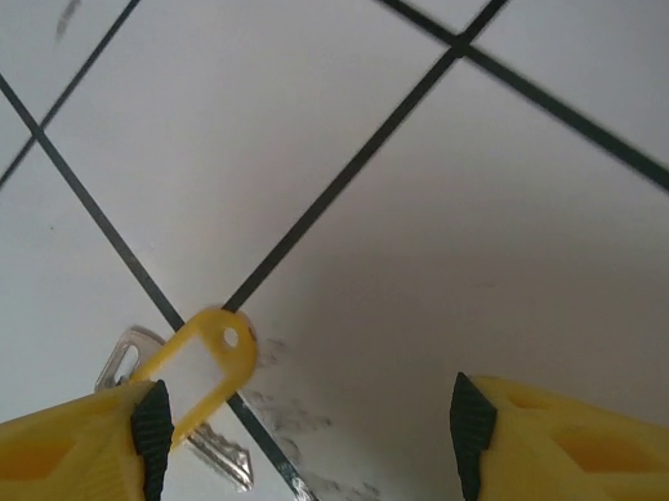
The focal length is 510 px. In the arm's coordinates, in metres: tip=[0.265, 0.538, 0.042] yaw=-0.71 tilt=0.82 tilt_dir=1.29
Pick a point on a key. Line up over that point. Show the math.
Key: pixel (208, 393)
Spot straight below the gripper: (353, 395)
Offset right in the image ≈ -0.038 m
Offset up in the image ≈ 0.000 m
Image right, in the arm's axes = (cos(yaw), sin(yaw)) = (cos(-0.71), sin(-0.71)) = (0.758, -0.652)
Image up, in the arm's axes = (-sin(yaw), cos(yaw)) = (0.652, 0.758)
Move = offset right · image right + offset up · image up = -0.038 · (0.758, -0.652) + 0.000 · (0.652, 0.758) = (-0.029, 0.025) m
Target = tip + move = (0.265, 0.538) + (-0.029, 0.025) = (0.236, 0.563) m
Length of the move = √((-0.029)² + 0.025²) = 0.038 m
Already lined up (within 0.02 m)? 0.038 ≥ 0.02, so no
